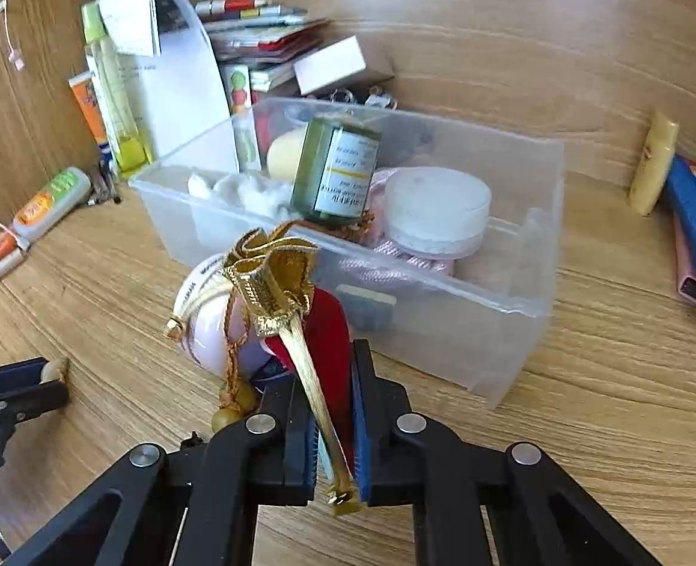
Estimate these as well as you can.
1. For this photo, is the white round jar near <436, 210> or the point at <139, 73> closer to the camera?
the white round jar near <436, 210>
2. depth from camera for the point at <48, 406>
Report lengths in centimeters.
16.0 centimeters
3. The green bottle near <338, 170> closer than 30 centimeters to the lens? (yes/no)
yes
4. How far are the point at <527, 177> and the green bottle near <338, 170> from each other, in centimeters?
14.9 centimeters
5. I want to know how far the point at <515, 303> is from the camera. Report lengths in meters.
0.126 meters
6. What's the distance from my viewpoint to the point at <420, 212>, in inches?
8.0 inches
